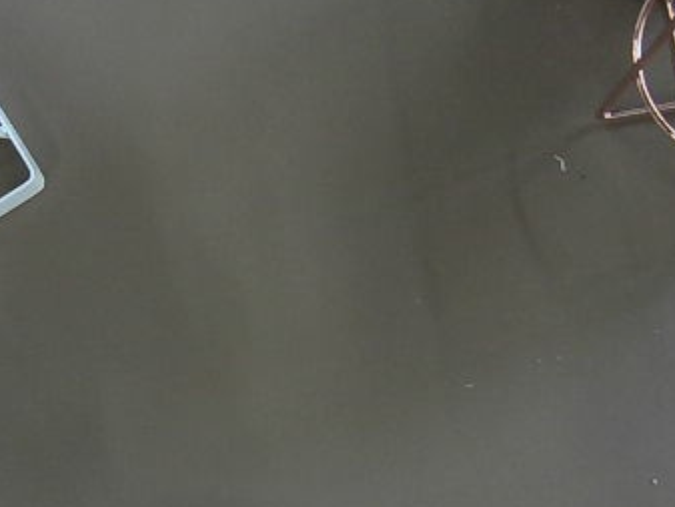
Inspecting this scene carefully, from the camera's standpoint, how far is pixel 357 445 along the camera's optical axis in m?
0.399

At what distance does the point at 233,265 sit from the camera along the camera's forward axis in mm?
411

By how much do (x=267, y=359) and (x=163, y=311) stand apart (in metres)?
0.050

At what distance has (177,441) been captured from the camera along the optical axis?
400 mm

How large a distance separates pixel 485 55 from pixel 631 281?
0.120 m

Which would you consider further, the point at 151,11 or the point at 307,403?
the point at 151,11

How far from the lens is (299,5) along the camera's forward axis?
0.427 metres

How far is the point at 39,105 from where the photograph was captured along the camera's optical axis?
0.422m

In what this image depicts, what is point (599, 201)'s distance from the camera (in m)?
0.414

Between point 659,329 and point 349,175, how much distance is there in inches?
6.00

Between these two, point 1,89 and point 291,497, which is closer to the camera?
point 291,497

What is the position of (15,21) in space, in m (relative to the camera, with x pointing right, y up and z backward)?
(-0.145, 0.104, -0.427)

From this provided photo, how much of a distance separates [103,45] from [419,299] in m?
0.182

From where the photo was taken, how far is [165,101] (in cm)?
42.1

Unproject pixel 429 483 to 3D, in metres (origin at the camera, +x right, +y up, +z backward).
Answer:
(0.040, -0.100, -0.396)

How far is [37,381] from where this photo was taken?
40.4 centimetres

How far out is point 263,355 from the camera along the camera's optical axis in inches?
15.93

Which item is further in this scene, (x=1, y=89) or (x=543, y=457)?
(x=1, y=89)

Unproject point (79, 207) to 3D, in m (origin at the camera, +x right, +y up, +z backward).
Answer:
(-0.114, 0.020, -0.415)

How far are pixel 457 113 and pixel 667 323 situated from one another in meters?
0.131

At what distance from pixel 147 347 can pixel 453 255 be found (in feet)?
0.461
